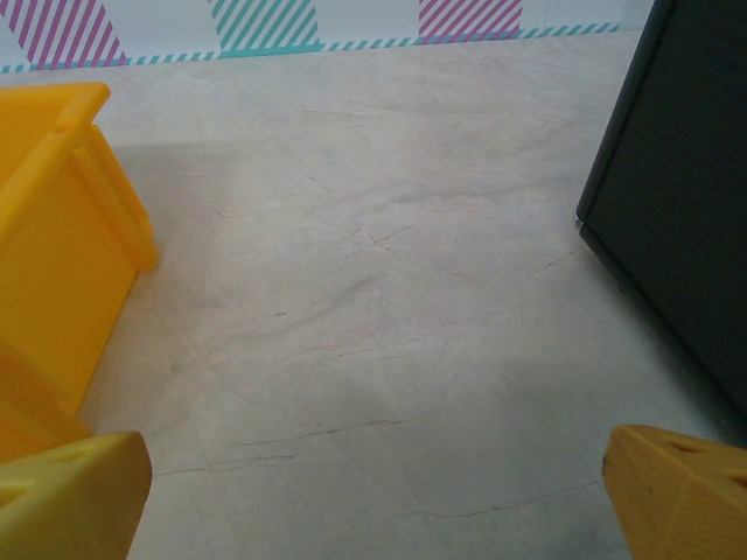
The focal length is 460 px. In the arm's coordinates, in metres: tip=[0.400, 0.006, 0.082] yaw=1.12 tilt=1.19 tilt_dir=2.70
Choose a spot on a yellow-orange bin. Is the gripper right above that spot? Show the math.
Yellow-orange bin: pixel (76, 233)
Going straight down, the gripper lands at: (383, 539)
Offset right in the image ≈ -0.112 m
Offset up in the image ≈ 0.092 m
Image right, in the arm's axes = (cos(yaw), sin(yaw)) = (cos(1.12), sin(1.12)) = (0.436, 0.900)
Image up, in the arm's axes = (-sin(yaw), cos(yaw)) = (-0.900, 0.436)
Move = offset right × image right + offset up × image up = -0.112 × (0.436, 0.900) + 0.092 × (-0.900, 0.436) = (-0.132, -0.061) m
Goal = tip + move = (0.400, 0.006) + (-0.132, -0.061) = (0.268, -0.055) m
Length of the move = √((-0.132)² + (-0.061)²) = 0.145 m
Lined up (within 0.02 m)? 0.145 ≥ 0.02, so no
